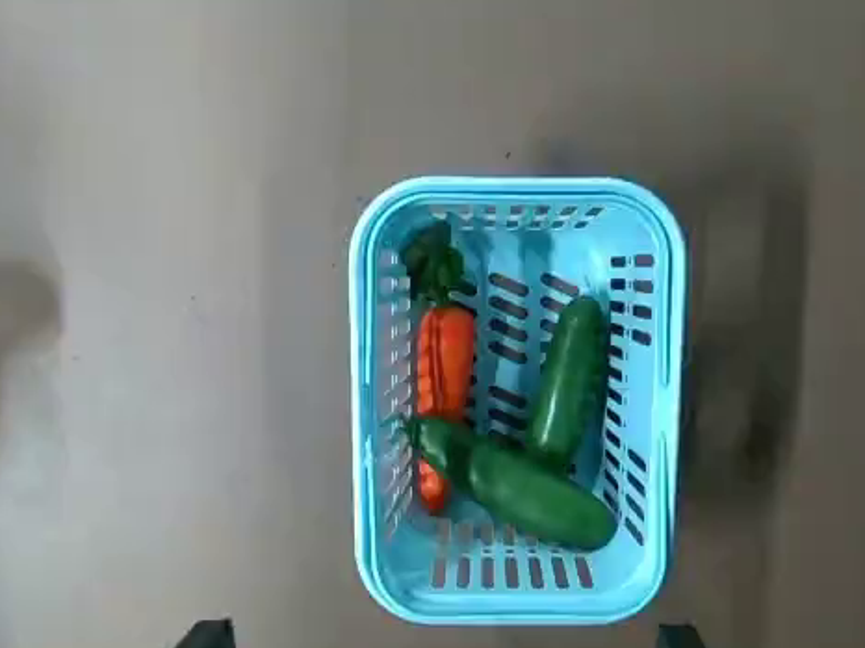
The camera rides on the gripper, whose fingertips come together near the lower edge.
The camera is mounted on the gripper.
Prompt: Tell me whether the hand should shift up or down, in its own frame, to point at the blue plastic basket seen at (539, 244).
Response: up

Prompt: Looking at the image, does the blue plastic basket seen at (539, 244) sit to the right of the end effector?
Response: yes

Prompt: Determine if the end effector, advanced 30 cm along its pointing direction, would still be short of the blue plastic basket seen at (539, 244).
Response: yes

